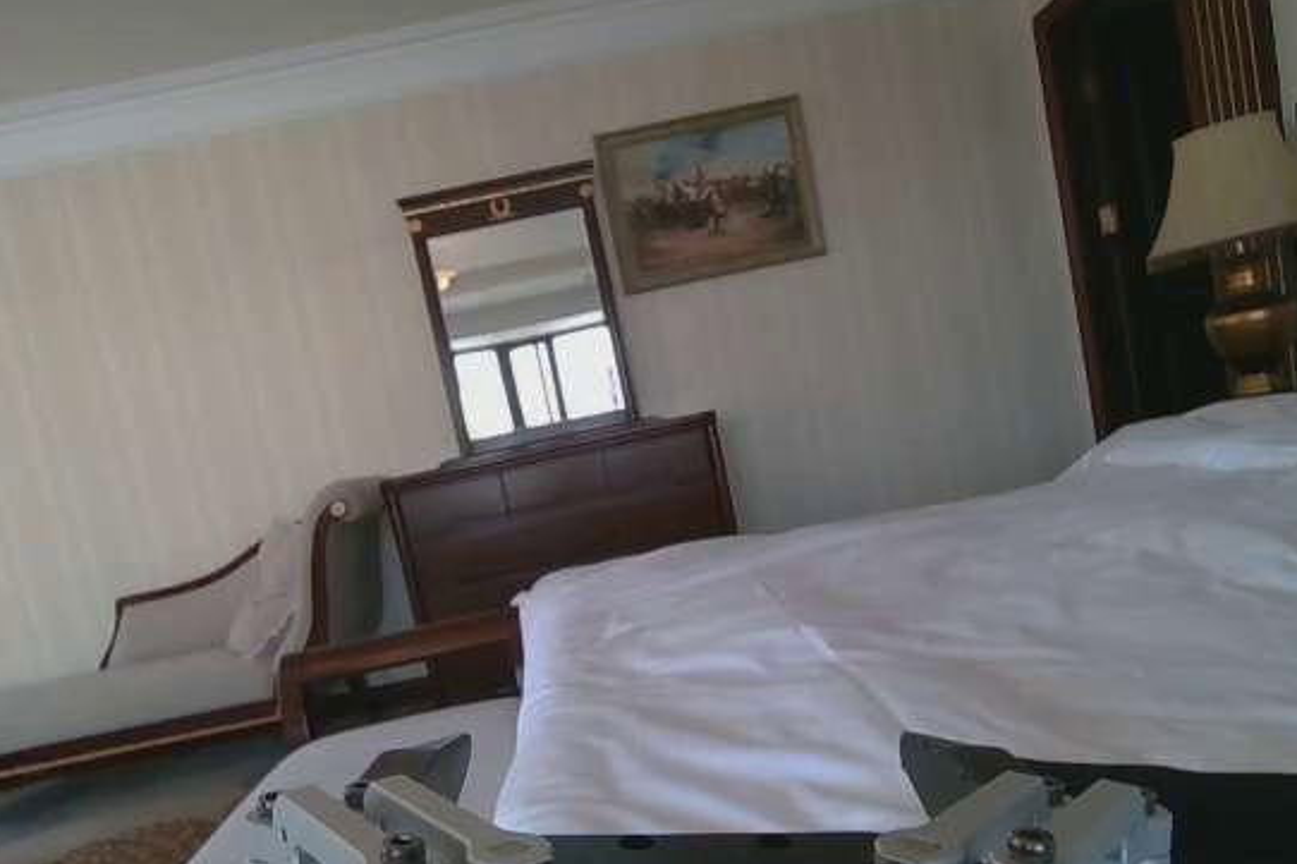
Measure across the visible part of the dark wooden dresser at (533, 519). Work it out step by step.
Actual span ≈ 112.9 cm
Edges: (401, 552), (724, 473)
Span in pixels = √((724 − 401)² + (552 − 473)²) = 333 px
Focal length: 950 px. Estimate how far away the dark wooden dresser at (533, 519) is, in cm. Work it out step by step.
Depth = focal length × actual span / span in pixels = 950 × 112.9 / 333 = 322.1 cm
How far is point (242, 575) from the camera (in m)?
3.48
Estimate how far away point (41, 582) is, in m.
3.60
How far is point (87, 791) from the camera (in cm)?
331.5
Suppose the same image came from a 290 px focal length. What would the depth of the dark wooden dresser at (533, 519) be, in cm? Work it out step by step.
Depth = focal length × actual span / span in pixels = 290 × 112.9 / 333 = 98.3 cm
